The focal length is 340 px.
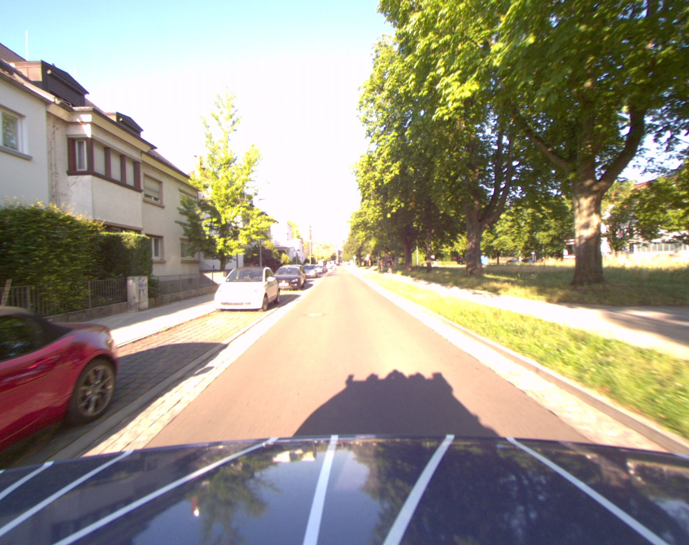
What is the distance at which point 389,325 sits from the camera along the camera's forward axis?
8.69m

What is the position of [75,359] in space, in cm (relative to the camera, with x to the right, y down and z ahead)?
(-259, 84, 324)

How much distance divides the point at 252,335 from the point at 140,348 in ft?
7.76

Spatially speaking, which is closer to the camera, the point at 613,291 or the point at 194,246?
the point at 613,291

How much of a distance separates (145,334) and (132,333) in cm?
46

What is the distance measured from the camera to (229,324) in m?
9.66

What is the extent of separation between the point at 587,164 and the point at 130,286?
15.3m

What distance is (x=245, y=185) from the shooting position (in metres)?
22.4

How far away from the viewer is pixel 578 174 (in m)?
11.2

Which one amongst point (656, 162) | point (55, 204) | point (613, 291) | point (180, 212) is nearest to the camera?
point (613, 291)

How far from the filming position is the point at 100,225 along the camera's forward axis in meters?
12.5

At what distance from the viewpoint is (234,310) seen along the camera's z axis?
10596 millimetres

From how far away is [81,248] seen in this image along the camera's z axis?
8873mm

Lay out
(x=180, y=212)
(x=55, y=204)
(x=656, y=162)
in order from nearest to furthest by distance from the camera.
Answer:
1. (x=55, y=204)
2. (x=656, y=162)
3. (x=180, y=212)

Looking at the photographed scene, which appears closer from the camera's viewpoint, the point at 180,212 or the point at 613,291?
the point at 613,291

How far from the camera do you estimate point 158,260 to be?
18.5 m

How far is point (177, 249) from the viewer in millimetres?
20289

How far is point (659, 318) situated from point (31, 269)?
14.2m

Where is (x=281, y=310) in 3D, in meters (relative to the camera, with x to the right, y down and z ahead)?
(-2.36, 1.40, 12.62)

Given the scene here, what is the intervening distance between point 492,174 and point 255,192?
673 inches

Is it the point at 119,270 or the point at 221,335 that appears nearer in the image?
the point at 221,335

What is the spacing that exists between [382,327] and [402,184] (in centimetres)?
2063

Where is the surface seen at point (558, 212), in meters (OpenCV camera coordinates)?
(11.94, -3.35, 19.41)
